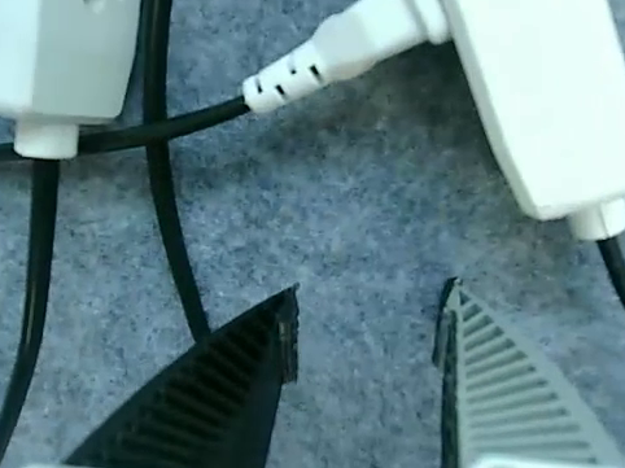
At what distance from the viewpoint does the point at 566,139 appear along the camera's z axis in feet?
0.274

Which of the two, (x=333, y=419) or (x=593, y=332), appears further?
(x=333, y=419)

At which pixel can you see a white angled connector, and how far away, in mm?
[541, 64], 82 mm

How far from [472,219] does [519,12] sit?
0.145ft

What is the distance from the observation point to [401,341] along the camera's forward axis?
126mm

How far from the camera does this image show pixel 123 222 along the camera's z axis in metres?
0.139

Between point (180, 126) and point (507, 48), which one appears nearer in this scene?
point (507, 48)

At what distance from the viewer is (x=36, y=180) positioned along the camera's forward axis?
0.427 ft

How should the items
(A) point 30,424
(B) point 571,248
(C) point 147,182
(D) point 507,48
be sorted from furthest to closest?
(A) point 30,424
(C) point 147,182
(B) point 571,248
(D) point 507,48

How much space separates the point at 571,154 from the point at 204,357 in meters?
0.069

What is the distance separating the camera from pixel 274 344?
114 millimetres

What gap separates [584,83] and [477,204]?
0.120ft

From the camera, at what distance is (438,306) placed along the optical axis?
12.0 cm

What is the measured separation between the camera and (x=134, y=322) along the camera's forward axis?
14.5cm

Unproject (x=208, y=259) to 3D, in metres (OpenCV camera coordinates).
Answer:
(-0.024, 0.006, 0.135)

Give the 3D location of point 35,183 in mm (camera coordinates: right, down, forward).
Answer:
(-60, -11, 131)

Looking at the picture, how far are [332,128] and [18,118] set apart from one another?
0.059 m

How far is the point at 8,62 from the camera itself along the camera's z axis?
105mm
